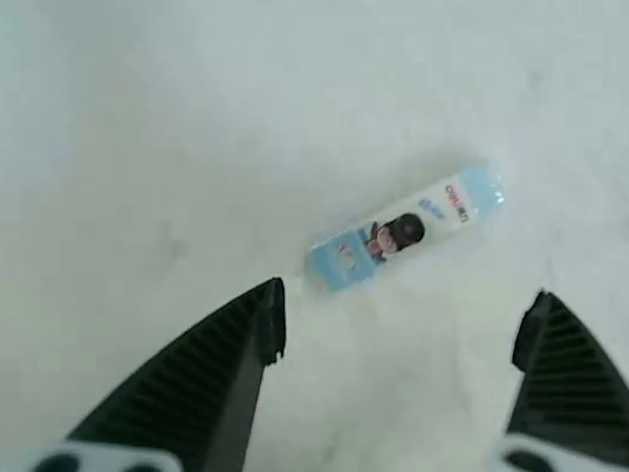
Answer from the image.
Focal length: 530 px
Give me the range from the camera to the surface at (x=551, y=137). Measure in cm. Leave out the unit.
17.9
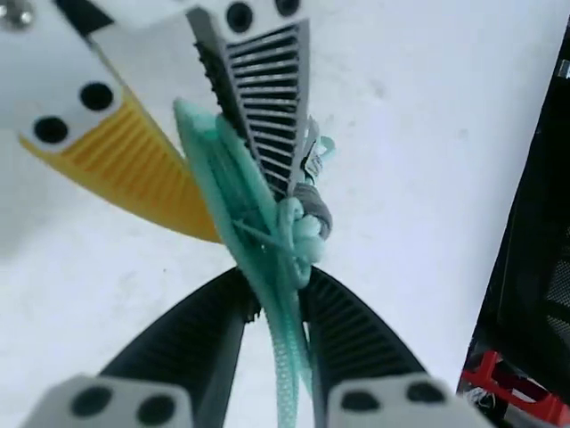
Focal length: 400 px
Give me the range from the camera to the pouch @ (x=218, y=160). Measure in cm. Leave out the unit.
12.0
